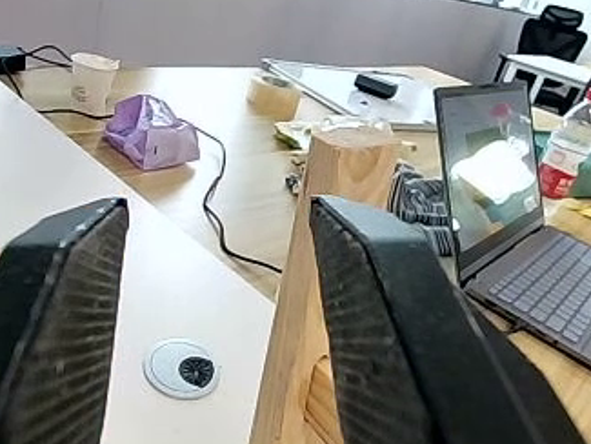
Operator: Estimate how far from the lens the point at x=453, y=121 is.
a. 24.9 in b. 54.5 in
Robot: a
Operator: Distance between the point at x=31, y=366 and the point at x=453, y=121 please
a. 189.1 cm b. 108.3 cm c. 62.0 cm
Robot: c
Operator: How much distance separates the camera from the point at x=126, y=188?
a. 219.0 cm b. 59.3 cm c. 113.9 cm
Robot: b
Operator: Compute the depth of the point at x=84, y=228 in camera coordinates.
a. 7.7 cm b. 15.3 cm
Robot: a
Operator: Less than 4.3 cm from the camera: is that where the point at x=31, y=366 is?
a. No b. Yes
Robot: a
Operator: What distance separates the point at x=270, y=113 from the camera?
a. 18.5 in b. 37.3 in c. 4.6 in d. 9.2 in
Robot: b
